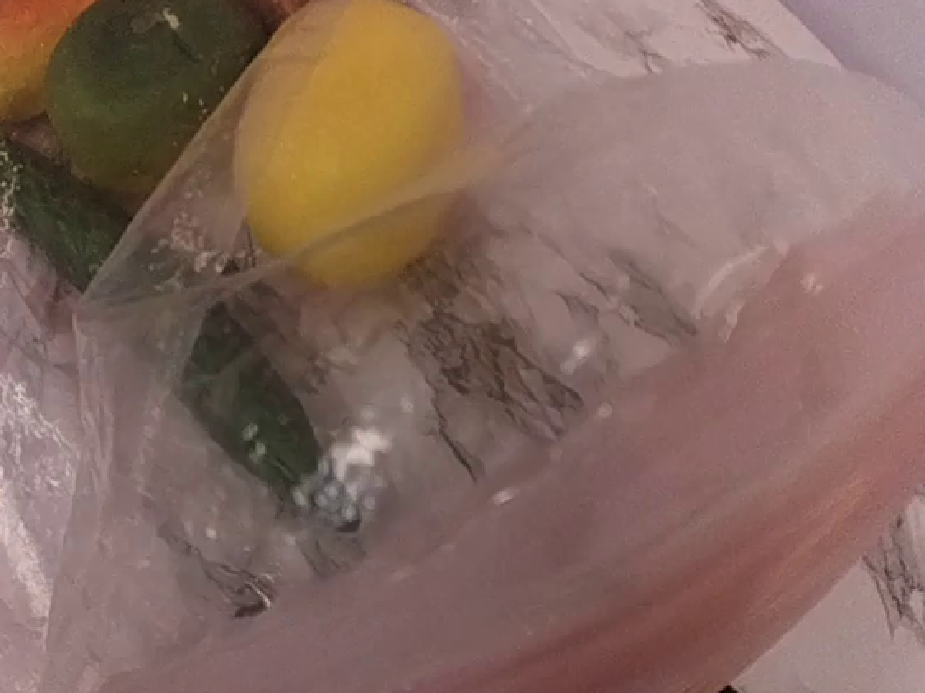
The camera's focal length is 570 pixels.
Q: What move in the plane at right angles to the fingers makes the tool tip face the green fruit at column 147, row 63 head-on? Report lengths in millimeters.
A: left 81 millimeters, then up 102 millimeters
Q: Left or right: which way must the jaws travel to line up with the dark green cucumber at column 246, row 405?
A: left
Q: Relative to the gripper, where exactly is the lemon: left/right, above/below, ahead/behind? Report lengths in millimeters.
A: left 18 millimeters, then up 85 millimeters, then forward 76 millimeters
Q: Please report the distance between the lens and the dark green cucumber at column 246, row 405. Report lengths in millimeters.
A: around 143 millimeters
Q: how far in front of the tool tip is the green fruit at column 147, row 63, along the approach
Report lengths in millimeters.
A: around 96 millimeters
